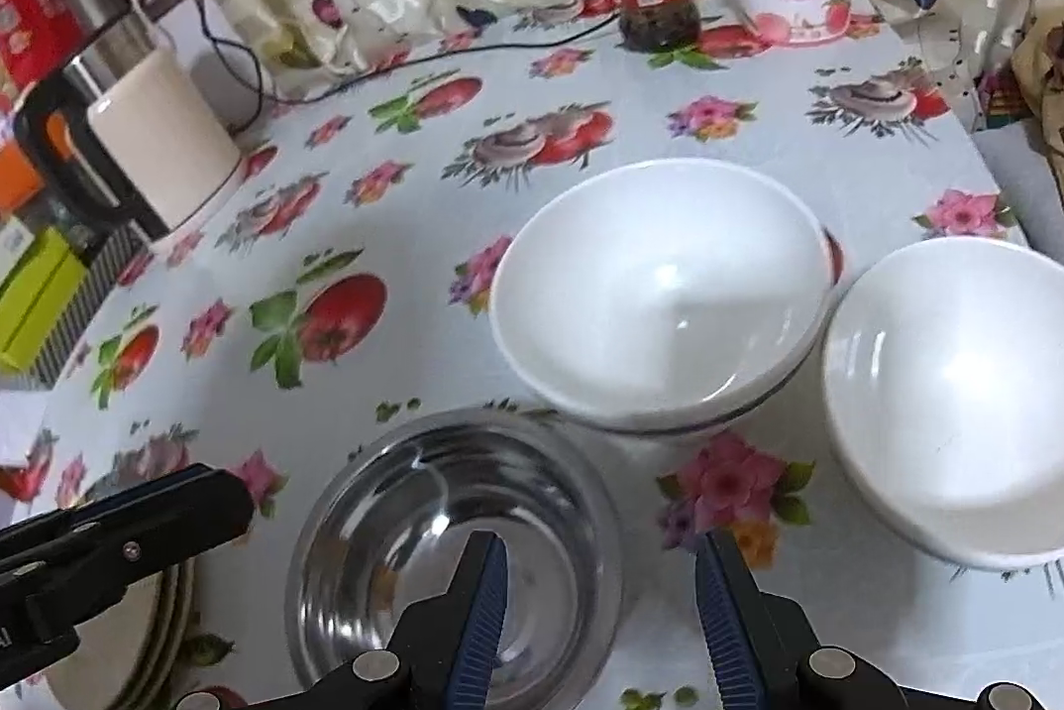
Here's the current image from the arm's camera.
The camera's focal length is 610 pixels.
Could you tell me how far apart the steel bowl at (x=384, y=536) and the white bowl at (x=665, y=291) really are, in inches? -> Estimated: 5.6 in.
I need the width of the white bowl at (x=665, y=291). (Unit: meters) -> Roughly 0.109 m.
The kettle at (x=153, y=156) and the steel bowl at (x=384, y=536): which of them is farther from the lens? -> The kettle is farther.
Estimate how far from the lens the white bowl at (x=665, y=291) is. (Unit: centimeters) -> Roughly 22.6 cm.
